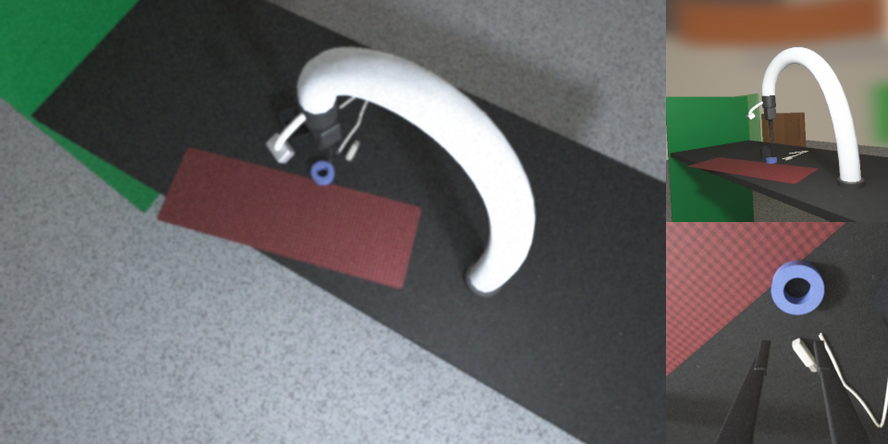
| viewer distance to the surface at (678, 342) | 0.298 metres |
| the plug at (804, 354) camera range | 0.280 metres |
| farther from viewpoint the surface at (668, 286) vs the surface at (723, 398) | the surface at (723, 398) |
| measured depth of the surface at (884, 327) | 0.265 metres |
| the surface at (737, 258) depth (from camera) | 0.227 metres |
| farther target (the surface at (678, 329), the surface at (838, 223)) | the surface at (678, 329) |
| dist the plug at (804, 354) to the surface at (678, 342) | 0.176 metres |
